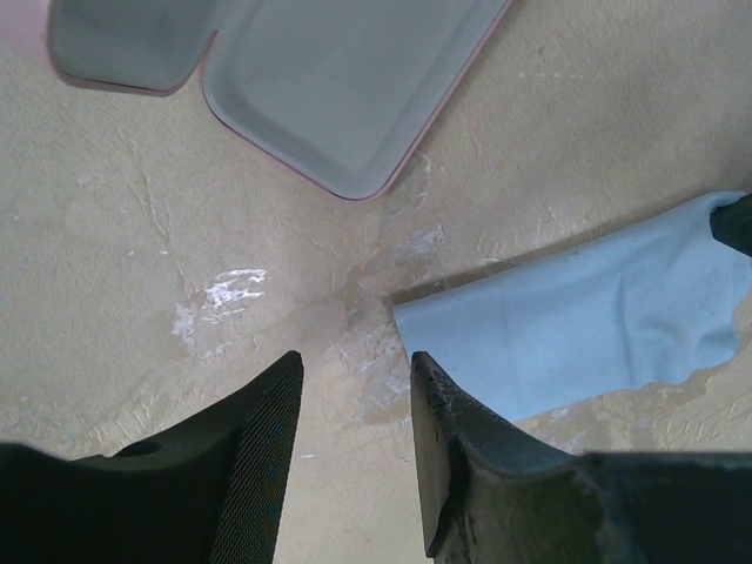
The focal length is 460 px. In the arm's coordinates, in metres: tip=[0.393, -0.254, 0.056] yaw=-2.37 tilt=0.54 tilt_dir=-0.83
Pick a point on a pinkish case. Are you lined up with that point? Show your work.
Pinkish case: at (335, 85)
Going straight down, the gripper lands at: (358, 321)
Error right in the picture: about -0.007 m
Error up in the picture: about 0.086 m
Picture right, in the arm's axes = (cos(yaw), sin(yaw)) = (cos(-2.37), sin(-2.37)) = (-0.717, -0.697)
Picture up, in the arm's axes = (-sin(yaw), cos(yaw)) = (0.697, -0.717)
Move = error right * picture right + error up * picture up = -0.007 * (-0.717, -0.697) + 0.086 * (0.697, -0.717) = (0.065, -0.057) m
Target = tip + move = (0.393, -0.254) + (0.065, -0.057) = (0.458, -0.311) m
Length of the move = sqrt(0.065^2 + (-0.057)^2) = 0.086 m
Lined up (within 0.02 m)? 0.086 >= 0.02, so no
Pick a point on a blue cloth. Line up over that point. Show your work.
Blue cloth: at (628, 310)
Going straight down, the gripper lands at: (358, 321)
Error right in the picture: about 0.112 m
Error up in the picture: about 0.003 m
Picture right, in the arm's axes = (cos(yaw), sin(yaw)) = (cos(-2.37), sin(-2.37)) = (-0.717, -0.697)
Picture up, in the arm's axes = (-sin(yaw), cos(yaw)) = (0.697, -0.717)
Move = error right * picture right + error up * picture up = 0.112 * (-0.717, -0.697) + 0.003 * (0.697, -0.717) = (-0.078, -0.080) m
Target = tip + move = (0.393, -0.254) + (-0.078, -0.080) = (0.315, -0.334) m
Length of the move = sqrt((-0.078)^2 + (-0.080)^2) = 0.112 m
Lined up before the move (within 0.02 m)? 0.112 >= 0.02, so no
